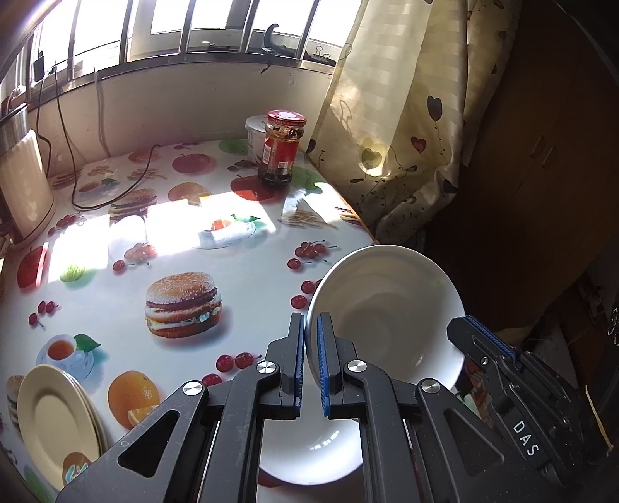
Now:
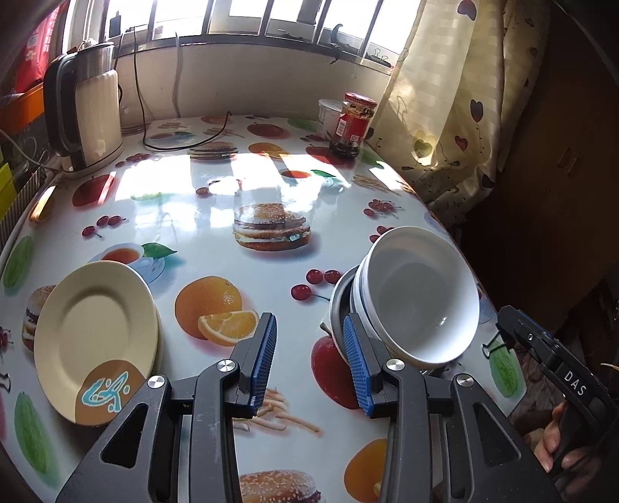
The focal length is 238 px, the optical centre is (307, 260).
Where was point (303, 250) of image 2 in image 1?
[214, 332]
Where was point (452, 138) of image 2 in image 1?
[408, 140]
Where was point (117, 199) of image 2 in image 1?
[49, 280]
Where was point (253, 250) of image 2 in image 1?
[164, 338]
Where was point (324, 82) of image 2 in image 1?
[257, 94]
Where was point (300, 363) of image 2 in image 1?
hidden
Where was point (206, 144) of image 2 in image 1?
[127, 195]
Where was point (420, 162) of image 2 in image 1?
[369, 174]
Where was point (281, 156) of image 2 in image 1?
[201, 199]
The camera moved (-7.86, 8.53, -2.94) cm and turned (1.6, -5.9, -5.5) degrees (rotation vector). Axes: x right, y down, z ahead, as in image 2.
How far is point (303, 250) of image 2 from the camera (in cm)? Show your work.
Match in image 1: (214, 332)
Lens distortion: too large to triangulate
Depth by eye ≈ 26.8 cm
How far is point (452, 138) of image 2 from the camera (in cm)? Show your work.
Match in image 1: (408, 140)
Lens distortion: too large to triangulate
Depth by eye ≈ 53.3 cm
